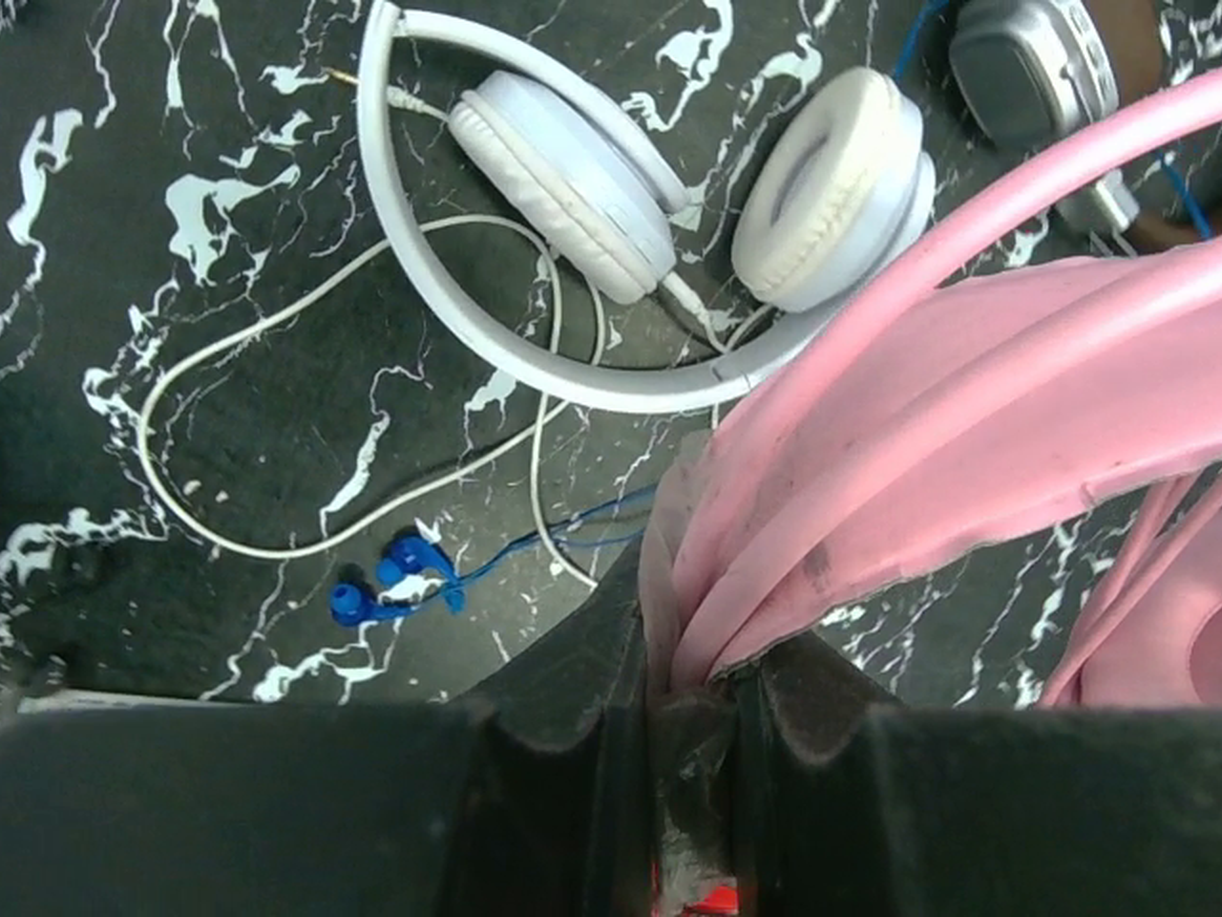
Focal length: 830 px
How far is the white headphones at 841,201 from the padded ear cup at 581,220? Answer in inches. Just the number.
3.5
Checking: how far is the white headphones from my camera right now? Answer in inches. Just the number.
11.1
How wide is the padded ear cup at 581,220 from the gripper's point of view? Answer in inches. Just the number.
1.3
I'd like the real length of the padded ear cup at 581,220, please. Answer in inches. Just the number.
3.3
